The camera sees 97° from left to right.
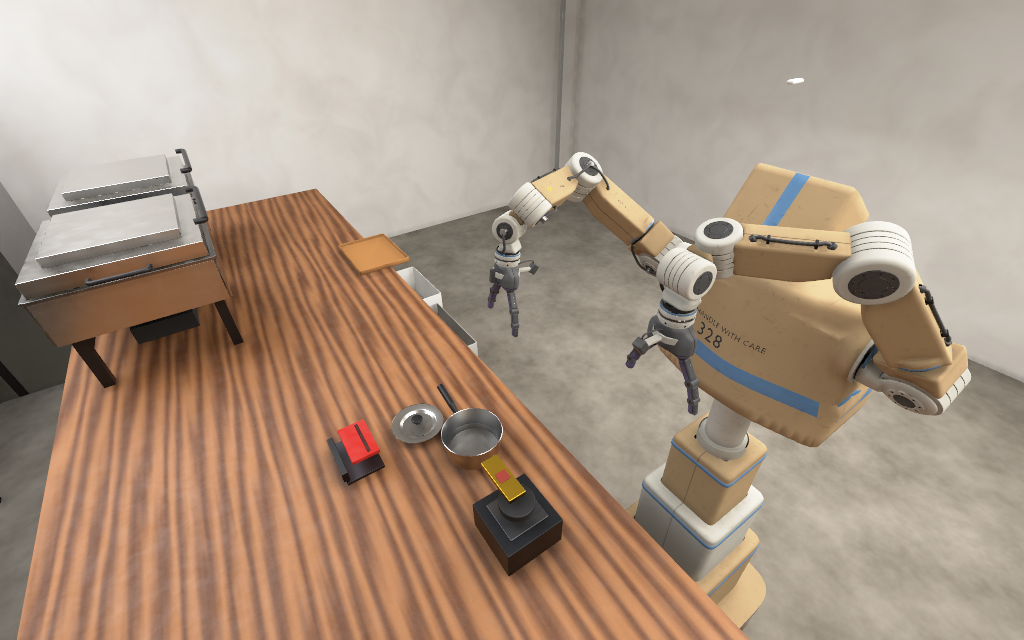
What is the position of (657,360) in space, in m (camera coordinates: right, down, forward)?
(0.928, 0.258, 2.889)

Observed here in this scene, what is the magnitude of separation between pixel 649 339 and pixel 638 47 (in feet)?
13.798

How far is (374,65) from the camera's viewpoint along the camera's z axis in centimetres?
364.1

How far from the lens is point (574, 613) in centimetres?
100.3

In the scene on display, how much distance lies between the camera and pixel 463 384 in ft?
5.241

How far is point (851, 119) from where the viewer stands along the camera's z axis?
2928 millimetres

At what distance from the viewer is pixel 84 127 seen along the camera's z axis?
2880 mm

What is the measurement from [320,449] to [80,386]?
100.7cm

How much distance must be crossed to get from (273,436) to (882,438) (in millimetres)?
2850

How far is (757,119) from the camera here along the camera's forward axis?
3408 mm

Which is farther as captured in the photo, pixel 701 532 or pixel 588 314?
pixel 588 314

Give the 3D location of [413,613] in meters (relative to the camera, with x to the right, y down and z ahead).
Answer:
(-0.219, 0.653, 1.008)

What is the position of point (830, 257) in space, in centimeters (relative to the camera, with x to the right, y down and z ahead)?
(44.3, -8.7, 63.1)

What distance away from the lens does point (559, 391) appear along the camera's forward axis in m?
2.681

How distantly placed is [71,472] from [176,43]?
289.2 centimetres

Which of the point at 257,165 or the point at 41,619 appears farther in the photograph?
the point at 257,165

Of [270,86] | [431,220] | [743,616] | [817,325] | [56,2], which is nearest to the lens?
[817,325]

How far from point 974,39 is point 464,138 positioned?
3.523 meters

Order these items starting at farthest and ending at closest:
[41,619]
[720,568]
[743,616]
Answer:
[743,616], [720,568], [41,619]

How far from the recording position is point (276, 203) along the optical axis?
3042 mm

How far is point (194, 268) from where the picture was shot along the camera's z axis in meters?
1.564

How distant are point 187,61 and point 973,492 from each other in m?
5.056

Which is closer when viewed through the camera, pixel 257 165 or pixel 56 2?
pixel 56 2
